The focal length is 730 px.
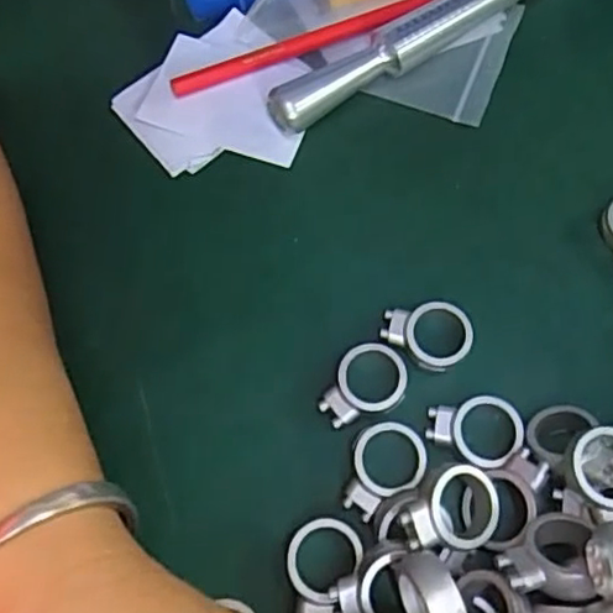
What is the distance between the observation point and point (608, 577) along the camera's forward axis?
208 millimetres

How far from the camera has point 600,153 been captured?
31.4 centimetres

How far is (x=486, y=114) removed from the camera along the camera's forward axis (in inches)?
12.70

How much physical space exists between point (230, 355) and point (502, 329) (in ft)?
0.35

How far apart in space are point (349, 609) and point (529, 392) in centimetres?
9.9

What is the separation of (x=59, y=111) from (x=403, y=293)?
7.11 inches

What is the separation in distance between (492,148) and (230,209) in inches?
4.70

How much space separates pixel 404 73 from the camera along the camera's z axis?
13.03 inches

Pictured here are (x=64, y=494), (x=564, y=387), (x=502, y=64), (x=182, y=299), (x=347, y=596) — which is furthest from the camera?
(x=502, y=64)

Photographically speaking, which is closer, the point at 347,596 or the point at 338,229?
the point at 347,596

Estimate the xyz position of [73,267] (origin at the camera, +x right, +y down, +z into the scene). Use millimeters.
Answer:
(-95, -17, 308)

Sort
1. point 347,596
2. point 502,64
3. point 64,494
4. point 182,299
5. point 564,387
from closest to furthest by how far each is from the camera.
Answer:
point 64,494
point 347,596
point 564,387
point 182,299
point 502,64

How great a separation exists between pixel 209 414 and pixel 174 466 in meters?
0.02

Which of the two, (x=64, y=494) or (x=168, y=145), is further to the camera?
(x=168, y=145)

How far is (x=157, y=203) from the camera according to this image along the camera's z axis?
1.054 feet

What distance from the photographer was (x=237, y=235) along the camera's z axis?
1.024ft

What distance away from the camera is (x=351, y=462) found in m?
0.27

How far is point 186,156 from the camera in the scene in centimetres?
32.4

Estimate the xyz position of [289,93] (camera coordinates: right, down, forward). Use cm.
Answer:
(-0.7, -9.3, 31.4)

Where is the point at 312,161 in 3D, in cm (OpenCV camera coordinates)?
(0.2, -6.5, 32.3)

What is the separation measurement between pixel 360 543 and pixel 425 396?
0.185 feet

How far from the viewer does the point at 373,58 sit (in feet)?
1.06

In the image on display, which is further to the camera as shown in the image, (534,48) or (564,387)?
(534,48)
